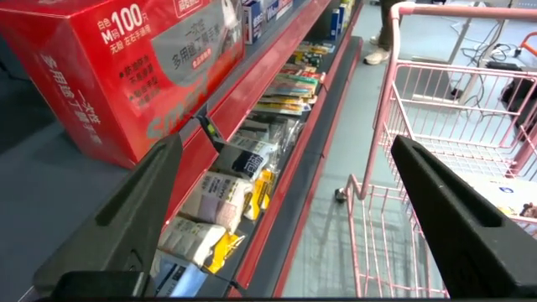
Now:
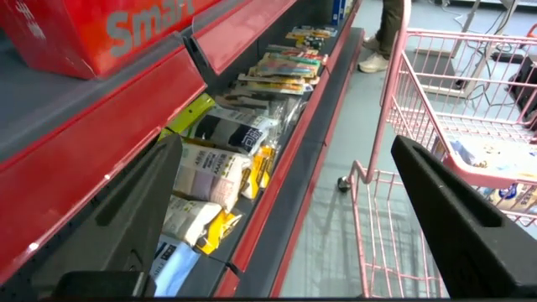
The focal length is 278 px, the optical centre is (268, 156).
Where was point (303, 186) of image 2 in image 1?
[301, 198]
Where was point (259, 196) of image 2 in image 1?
[260, 217]
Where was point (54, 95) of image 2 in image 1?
[106, 184]
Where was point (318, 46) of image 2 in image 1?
[316, 63]
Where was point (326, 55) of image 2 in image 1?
[324, 73]
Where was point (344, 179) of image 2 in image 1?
[341, 190]
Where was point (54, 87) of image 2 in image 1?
[104, 175]
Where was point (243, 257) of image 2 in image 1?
[246, 275]
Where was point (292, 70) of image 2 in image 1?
[291, 90]
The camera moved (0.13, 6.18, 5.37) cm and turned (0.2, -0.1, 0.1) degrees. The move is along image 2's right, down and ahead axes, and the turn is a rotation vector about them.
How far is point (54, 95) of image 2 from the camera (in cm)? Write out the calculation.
Same point in image 1: (106, 184)
Lens distortion: small
Without the rotation = (106, 184) rotated by (-0.2, 0.1, -0.1) degrees = (107, 185)
Shift in y = 185 - 95 = 90 px
Pixels from centre = 185 - 156 = 29 px
Depth = (focal length * move down - pixels from centre * move ahead) / shift = (278 * 6.18 - 29 * 5.37) / 90 = (1718.04 - 155.73) / 90 = 1562.31 / 90 = 17.4 cm
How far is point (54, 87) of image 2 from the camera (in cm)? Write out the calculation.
Same point in image 1: (104, 175)
Lens distortion: small
Without the rotation = (104, 175) rotated by (-0.2, 0.1, -0.1) degrees = (105, 176)
Shift in y = 176 - 87 = 89 px
Pixels from centre = 176 - 156 = 20 px
Depth = (focal length * move down - pixels from centre * move ahead) / shift = (278 * 6.18 - 20 * 5.37) / 89 = (1718.04 - 107.4) / 89 = 1610.64 / 89 = 18.1 cm
